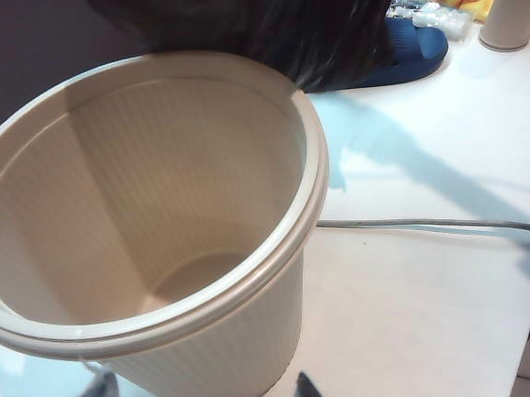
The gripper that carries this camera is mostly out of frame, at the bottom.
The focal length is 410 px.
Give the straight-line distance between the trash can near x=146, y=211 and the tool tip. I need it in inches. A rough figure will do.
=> 14
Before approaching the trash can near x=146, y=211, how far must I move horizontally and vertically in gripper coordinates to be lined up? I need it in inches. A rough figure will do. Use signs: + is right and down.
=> (-4, 5)
